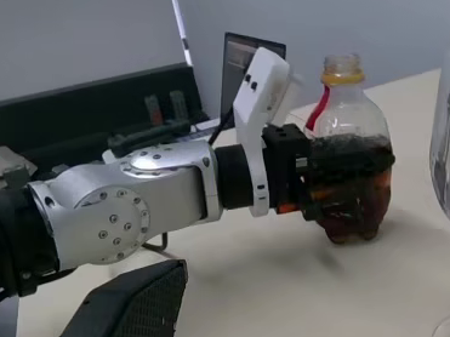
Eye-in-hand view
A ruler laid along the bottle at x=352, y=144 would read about 15.0 centimeters.
